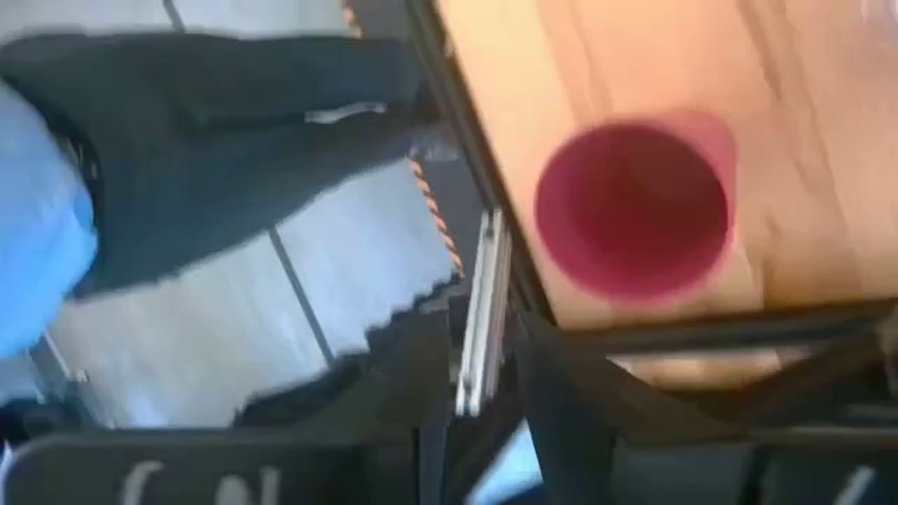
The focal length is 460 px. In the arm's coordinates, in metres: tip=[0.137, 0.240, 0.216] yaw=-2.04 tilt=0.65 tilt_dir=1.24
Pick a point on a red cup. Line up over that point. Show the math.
Red cup: at (655, 257)
Going straight down, the gripper lands at: (692, 151)
Gap right in the picture ≈ 0.011 m, after correcting for the viewing angle (in raw pixels, the point is left of the landing spot)
Gap up in the picture ≈ -0.025 m
Picture right, in the arm's axes = (cos(yaw), sin(yaw)) = (cos(-2.04), sin(-2.04)) = (-0.452, -0.892)
Picture up, in the arm's axes = (-sin(yaw), cos(yaw)) = (0.892, -0.452)
Move = gap right · picture right + gap up · picture up = 0.011 · (-0.452, -0.892) + (-0.025) · (0.892, -0.452) = (-0.027, 0.001) m
New position = tip + move = (0.137, 0.240) + (-0.027, 0.001) = (0.110, 0.241) m
Length of the move = √((-0.027)² + 0.001²) = 0.027 m
Lined up before the move (within 0.02 m)? 0.027 ≥ 0.02, so no
